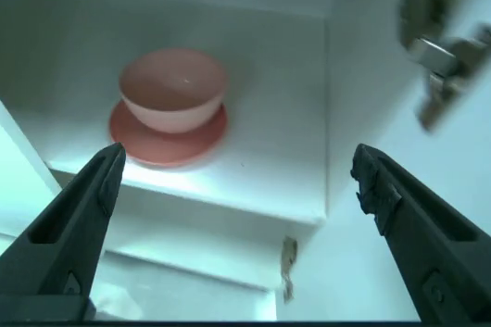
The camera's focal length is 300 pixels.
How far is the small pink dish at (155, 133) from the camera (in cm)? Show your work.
Real size ≈ 15.4 cm
Opposite edges: (111, 132), (222, 136)
Apparent size = √((222 - 111)² + (136 - 132)²) = 111 px
Distance from the camera = focal length · real size / apparent size = 300 · 15.4 / 111 = 41.6 cm
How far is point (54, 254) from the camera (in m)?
0.07
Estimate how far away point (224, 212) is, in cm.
64.3
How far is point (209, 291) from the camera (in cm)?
66.6
